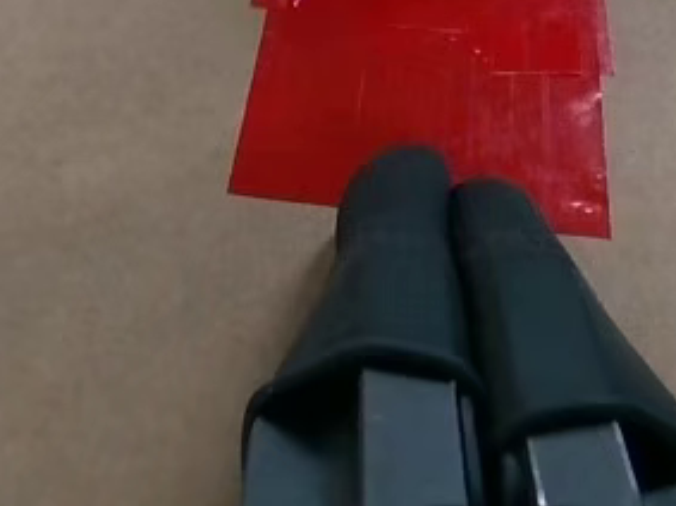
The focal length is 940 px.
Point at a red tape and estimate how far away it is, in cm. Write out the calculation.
Location: (445, 44)
Edge pixels: (260, 44), (600, 84)
Span in the image = √((600 - 260)² + (84 - 44)²) = 342 px
Real span ≈ 4.6 cm
Depth = focal length × real span / span in the image = 940 × 4.6 / 342 = 12.6 cm
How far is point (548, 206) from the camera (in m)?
0.114
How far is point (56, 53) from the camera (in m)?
0.124
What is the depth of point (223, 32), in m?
0.128
